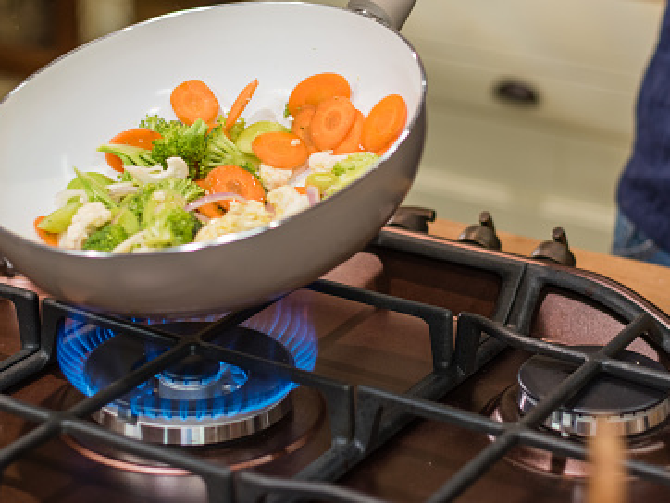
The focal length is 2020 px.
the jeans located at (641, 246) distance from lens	1456mm.
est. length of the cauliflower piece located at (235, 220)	36mm.
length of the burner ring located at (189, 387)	108mm.
